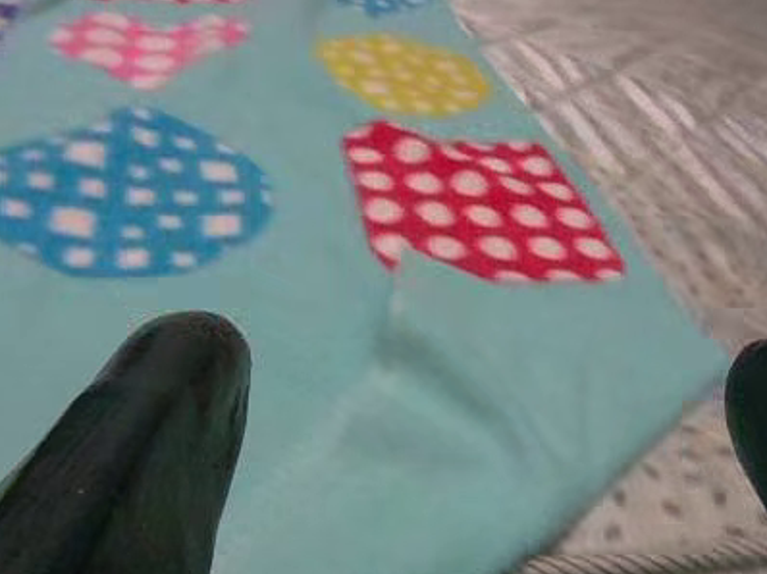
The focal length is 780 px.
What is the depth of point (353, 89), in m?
0.517
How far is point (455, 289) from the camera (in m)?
0.356
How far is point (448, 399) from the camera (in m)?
0.297
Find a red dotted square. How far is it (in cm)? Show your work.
Position in the image: (494, 210)
Edges: (357, 191), (598, 220)
Size in the image = sqrt((598 - 357)^2 + (220 - 191)^2) = 243 px
Actual size: about 13.8 cm
Distance from the camera = focal length * actual size / size in the image = 780 * 13.8 / 243 = 44.3 cm
